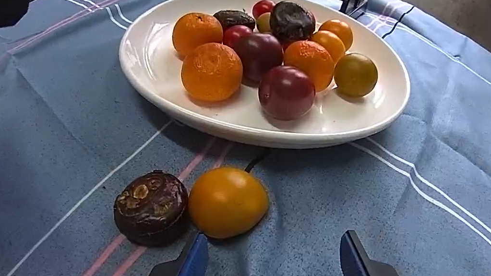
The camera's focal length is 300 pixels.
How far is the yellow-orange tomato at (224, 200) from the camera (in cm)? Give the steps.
Actual size ≈ 3.7 cm
Edges: (200, 176), (252, 228)
Apparent size = √((252 − 200)² + (228 − 176)²) = 74 px
Depth = focal length × actual size / apparent size = 300 × 3.7 / 74 = 15.0 cm
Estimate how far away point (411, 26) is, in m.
0.427
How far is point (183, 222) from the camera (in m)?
0.144
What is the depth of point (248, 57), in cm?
21.1
